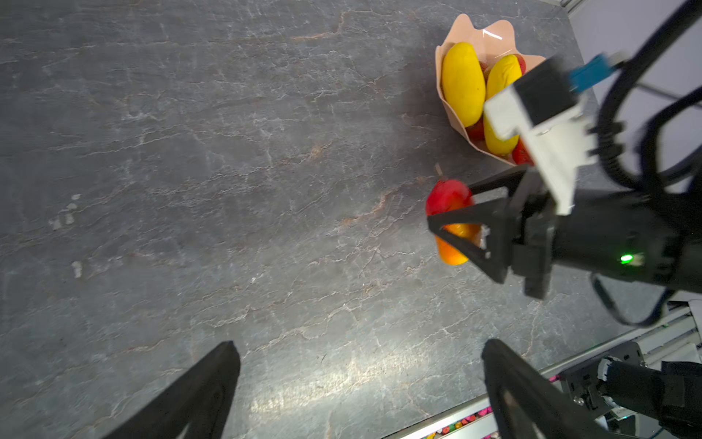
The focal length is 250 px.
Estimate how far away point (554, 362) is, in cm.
39.1
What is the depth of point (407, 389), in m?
0.313
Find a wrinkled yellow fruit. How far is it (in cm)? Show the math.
Position in the image: (461, 72)
Opposite edges: (452, 46), (474, 123)
Size in the image = √((474 − 452)² + (123 − 46)²) = 80 px
Physical size ≈ 11.4 cm
Distance = focal length × physical size / size in the image = 250 × 11.4 / 80 = 35.6 cm
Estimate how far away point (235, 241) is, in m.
0.288
